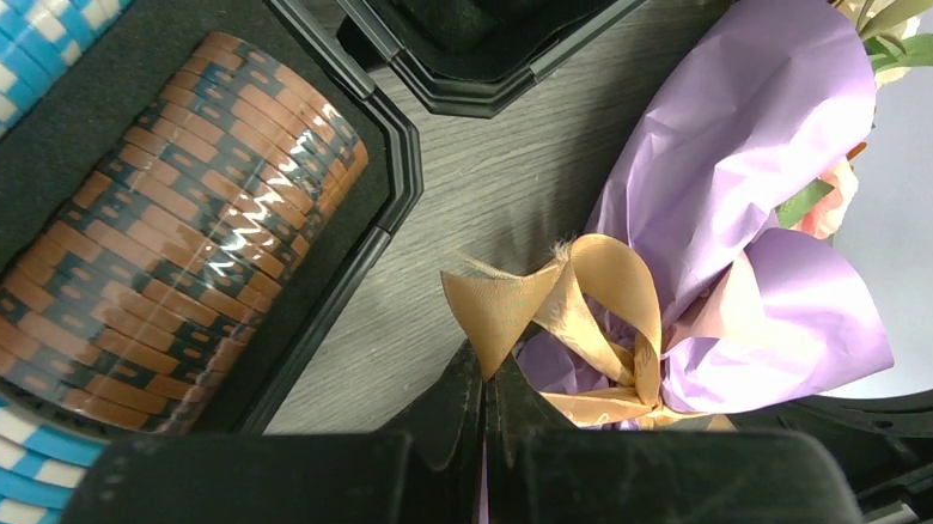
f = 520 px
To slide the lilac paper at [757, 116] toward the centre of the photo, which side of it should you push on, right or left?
Right
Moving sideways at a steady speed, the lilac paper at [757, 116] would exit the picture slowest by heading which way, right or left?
Left
